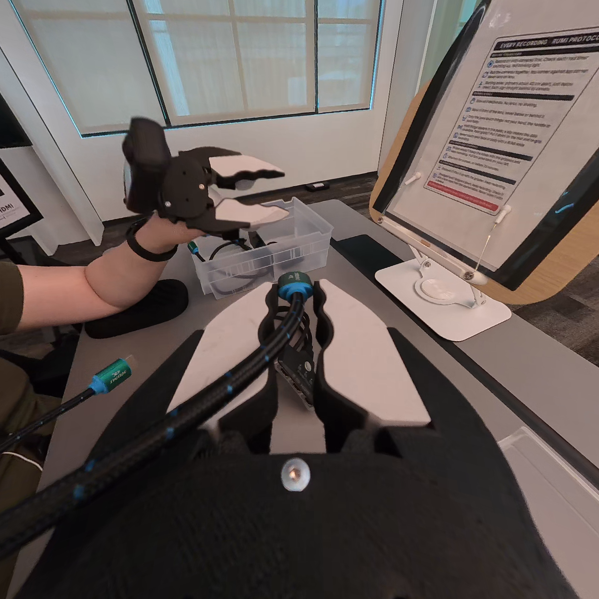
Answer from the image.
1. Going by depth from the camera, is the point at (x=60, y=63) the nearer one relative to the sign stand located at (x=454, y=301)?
no
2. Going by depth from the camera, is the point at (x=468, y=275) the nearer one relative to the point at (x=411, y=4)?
yes
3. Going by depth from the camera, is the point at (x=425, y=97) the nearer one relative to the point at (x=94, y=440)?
no
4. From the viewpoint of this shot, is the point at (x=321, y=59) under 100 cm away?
no
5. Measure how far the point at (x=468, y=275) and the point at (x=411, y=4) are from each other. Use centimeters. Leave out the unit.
358.0
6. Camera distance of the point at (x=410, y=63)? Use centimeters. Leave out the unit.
260.1
